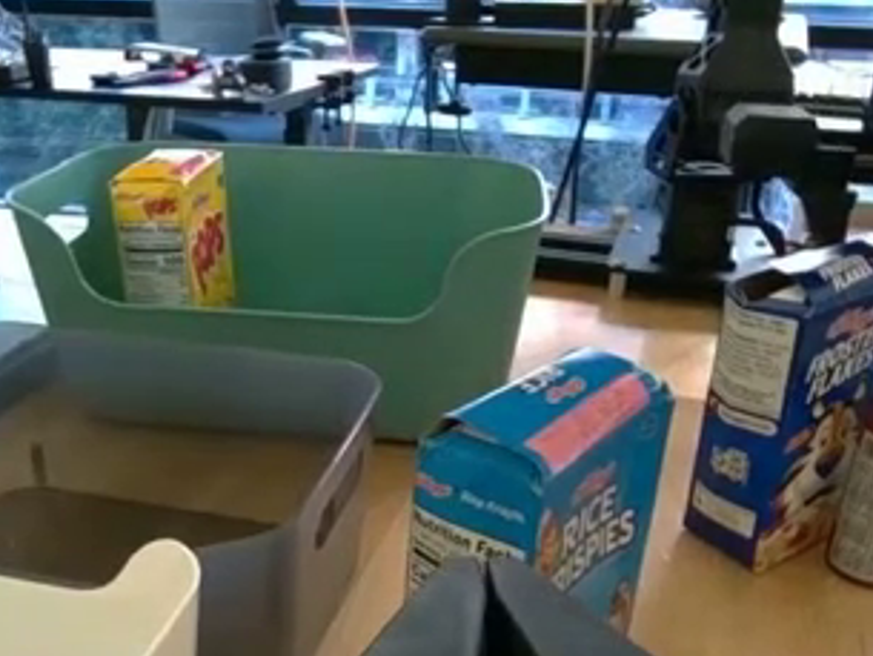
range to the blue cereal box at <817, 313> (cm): 34.6
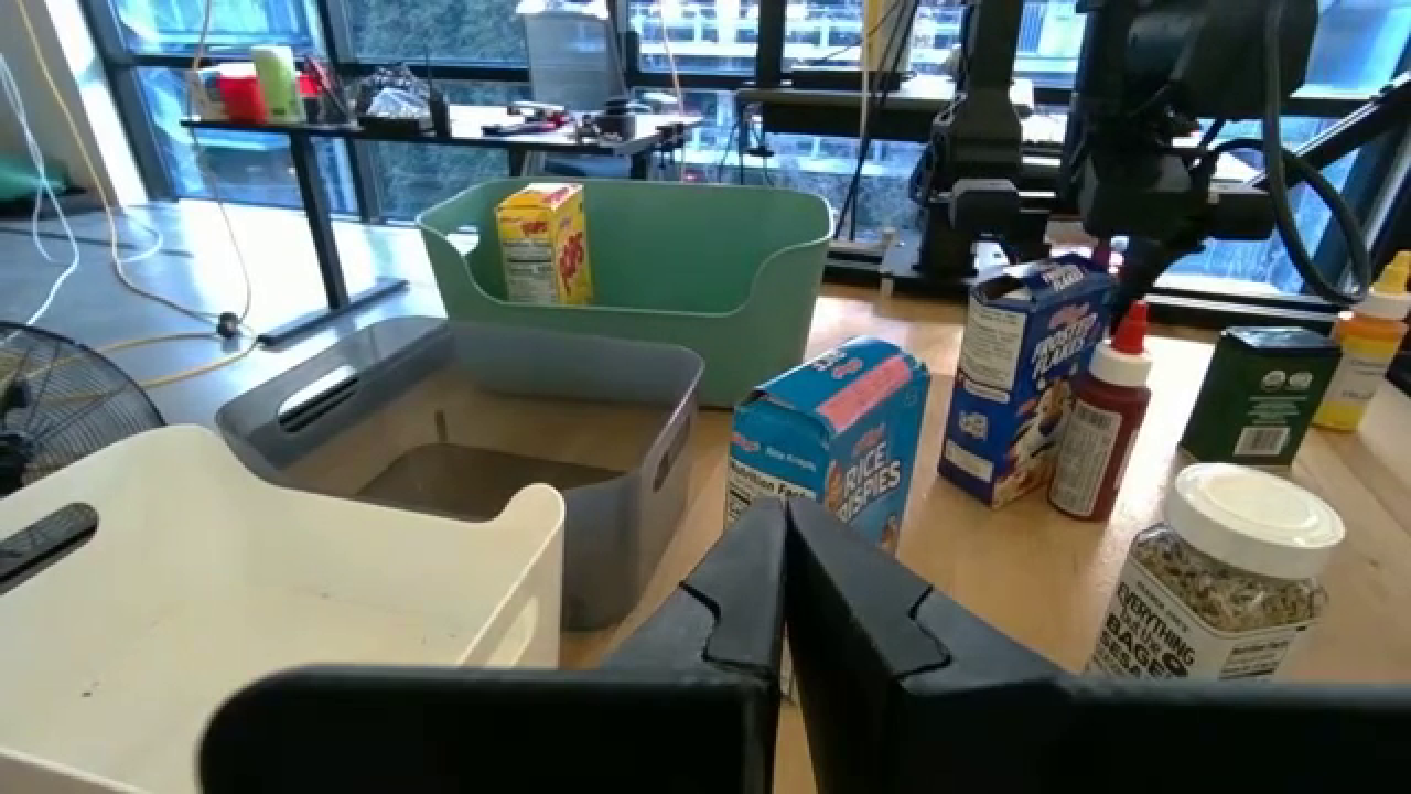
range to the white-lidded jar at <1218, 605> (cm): 21.8
